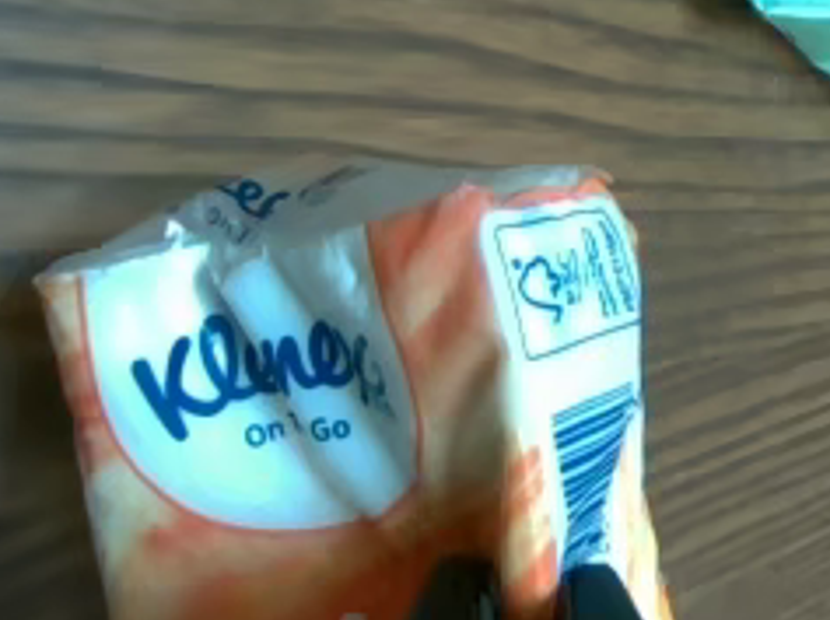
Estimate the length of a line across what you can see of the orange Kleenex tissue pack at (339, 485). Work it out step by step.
Physical size ≈ 5.2 cm
Opposite edges: (97, 538), (641, 420)
Size in pixels = √((641 − 97)² + (538 − 420)²) = 557 px
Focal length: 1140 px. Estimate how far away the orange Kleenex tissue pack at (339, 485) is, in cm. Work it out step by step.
Depth = focal length × physical size / size in pixels = 1140 × 5.2 / 557 = 10.6 cm
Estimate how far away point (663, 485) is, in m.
0.208
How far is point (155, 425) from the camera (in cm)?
10.5
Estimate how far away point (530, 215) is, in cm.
9.8
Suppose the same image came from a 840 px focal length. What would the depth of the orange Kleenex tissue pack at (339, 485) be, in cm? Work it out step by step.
Depth = focal length × physical size / size in pixels = 840 × 5.2 / 557 = 7.8 cm
